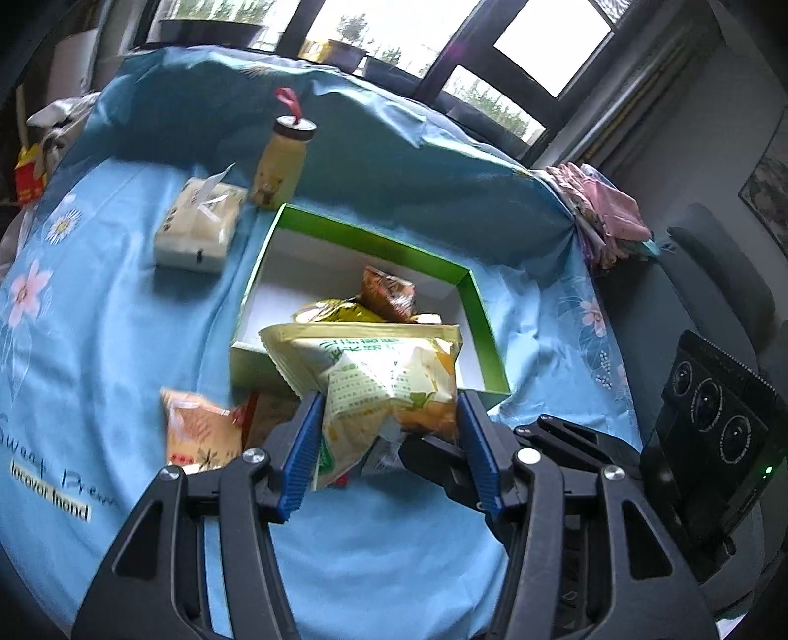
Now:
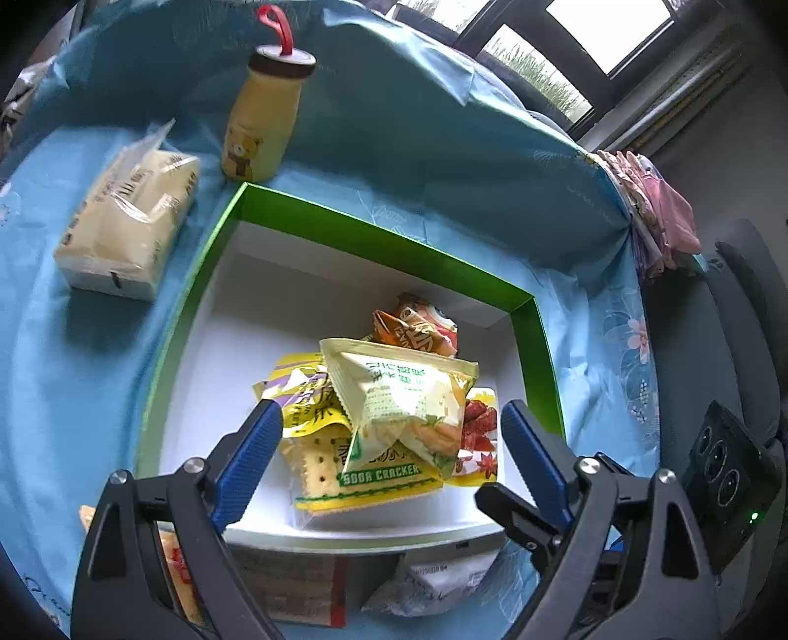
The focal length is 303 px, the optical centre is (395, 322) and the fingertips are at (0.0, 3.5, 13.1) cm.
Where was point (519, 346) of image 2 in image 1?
[465, 309]
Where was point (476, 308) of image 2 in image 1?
[431, 282]
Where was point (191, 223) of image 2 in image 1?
[239, 231]
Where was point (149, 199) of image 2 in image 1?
[221, 211]
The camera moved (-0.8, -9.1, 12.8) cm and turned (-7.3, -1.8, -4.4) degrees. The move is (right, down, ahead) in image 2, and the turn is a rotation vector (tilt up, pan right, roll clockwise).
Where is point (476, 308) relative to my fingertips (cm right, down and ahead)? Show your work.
Match in image 1: (431, 282)
Lens distortion: small
Without the rotation = (431, 282) rotated by (7.3, 1.8, 4.4) degrees = (446, 245)
Shift in y = 245 - 308 = -63 px
Pixels from centre = 245 - 322 = -77 px
Depth = (focal length · move down - pixels from centre · move ahead) / shift = (303 · (-9.1) - (-77) · 12.8) / (-63) = (-2757.3 - (-985.6)) / (-63) = -1771.7 / (-63) = 28.1 cm
Right of the camera ≈ 7.7 cm
Down from the camera ≈ -1.3 cm
From the fingertips = (right, down, depth) - fingertips = (7.7, -1.3, 28.1) - (0.0, 3.5, 13.1) = (7.7, -4.8, 15.0) cm
Between the fingers? no
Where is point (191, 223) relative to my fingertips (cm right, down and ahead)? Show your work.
Match in image 1: (239, 231)
Lens distortion: too large to triangulate
Depth by eye ≈ 20.6 cm
Right of the camera ≈ -17.5 cm
Down from the camera ≈ -8.5 cm
From the fingertips = (right, down, depth) - fingertips = (-17.5, -8.5, 20.6) - (0.0, 3.5, 13.1) = (-17.5, -12.0, 7.5) cm
Between the fingers? no
